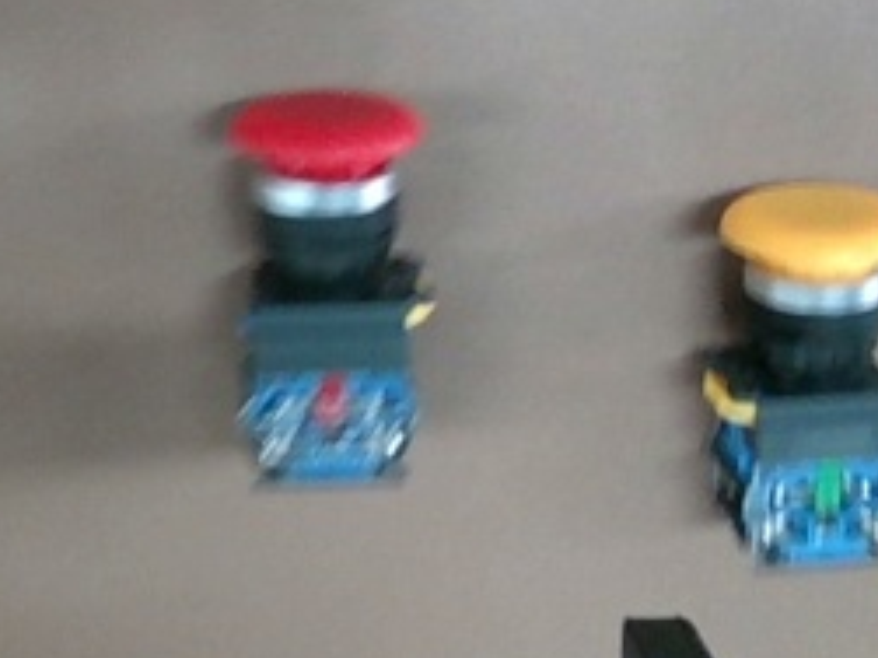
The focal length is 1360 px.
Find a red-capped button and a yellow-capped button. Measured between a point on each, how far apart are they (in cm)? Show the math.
Red-capped button: pixel (316, 131), depth ≈ 26.6 cm
Yellow-capped button: pixel (806, 232), depth ≈ 27.3 cm
Difference across the image ≈ 10.1 cm
Depth difference = 27.3 - 26.6 = 0.7 cm
Distance = sqrt(difference across the image^2 + depth difference^2) = sqrt(10.1^2 + 0.7^2) = 10.1 cm
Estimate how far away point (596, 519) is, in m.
0.313
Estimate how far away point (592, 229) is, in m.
0.297
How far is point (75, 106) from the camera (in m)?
0.286
